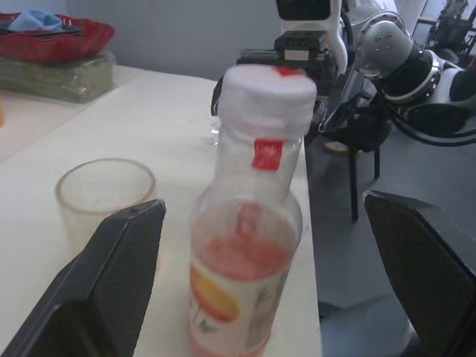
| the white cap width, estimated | 1.5 inches |
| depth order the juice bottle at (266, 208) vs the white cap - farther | the juice bottle |
